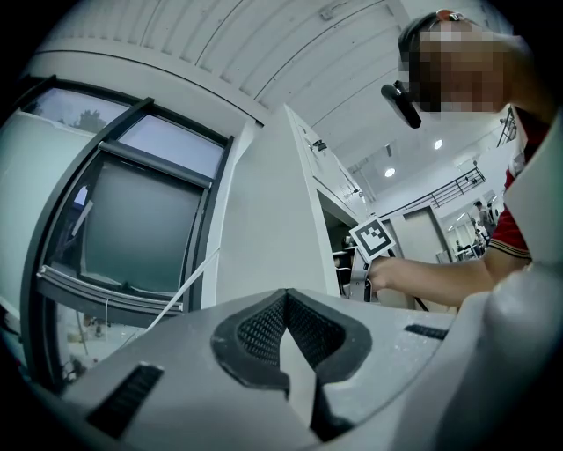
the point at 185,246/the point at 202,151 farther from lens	point at 202,151
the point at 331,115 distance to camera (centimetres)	134
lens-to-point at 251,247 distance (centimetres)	30
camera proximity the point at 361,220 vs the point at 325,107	point at 361,220
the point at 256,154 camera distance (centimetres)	46
